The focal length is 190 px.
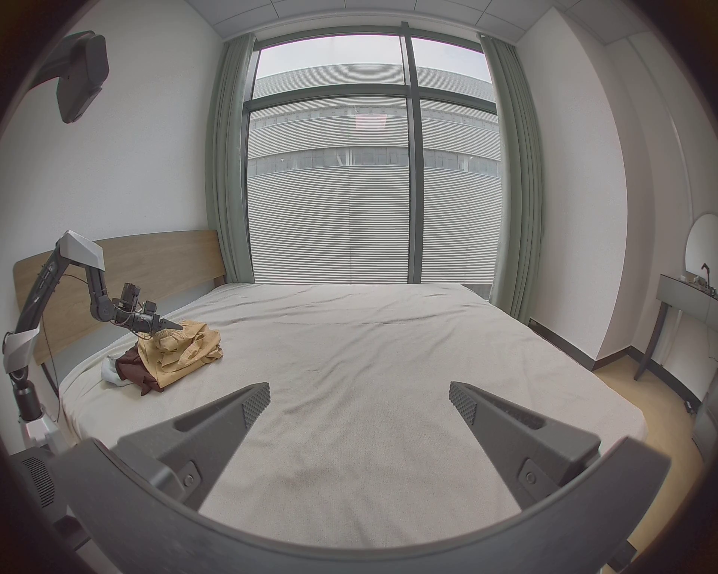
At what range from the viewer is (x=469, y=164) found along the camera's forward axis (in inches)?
50.04

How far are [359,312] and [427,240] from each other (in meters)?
0.872

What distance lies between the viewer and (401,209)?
148.7 cm

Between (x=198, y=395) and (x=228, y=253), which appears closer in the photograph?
(x=198, y=395)

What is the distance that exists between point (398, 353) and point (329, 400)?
10.97 inches

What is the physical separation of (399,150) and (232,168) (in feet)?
4.401

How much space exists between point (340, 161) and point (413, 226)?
784 millimetres

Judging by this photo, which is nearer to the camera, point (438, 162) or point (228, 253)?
point (438, 162)

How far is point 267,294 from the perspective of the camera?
48.69 inches

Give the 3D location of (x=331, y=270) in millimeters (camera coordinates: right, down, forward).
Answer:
(-221, -141, 1600)

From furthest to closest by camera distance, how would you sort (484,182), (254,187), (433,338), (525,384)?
1. (254,187)
2. (484,182)
3. (433,338)
4. (525,384)

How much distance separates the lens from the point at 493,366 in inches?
19.42

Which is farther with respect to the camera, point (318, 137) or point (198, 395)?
point (318, 137)

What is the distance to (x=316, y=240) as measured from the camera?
5.067ft

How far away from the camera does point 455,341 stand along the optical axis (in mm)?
653

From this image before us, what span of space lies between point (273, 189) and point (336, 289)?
101.1cm

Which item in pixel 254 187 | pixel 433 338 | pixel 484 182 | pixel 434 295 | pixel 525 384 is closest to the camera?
pixel 525 384

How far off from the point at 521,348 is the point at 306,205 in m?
1.634

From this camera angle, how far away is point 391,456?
0.281 meters

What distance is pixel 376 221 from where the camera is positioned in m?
1.512

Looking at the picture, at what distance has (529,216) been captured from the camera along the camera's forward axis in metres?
1.177

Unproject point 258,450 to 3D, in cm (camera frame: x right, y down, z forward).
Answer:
(-19.7, 32.1, 28.4)

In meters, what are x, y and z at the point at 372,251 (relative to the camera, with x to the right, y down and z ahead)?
(0.114, -0.295, 1.570)
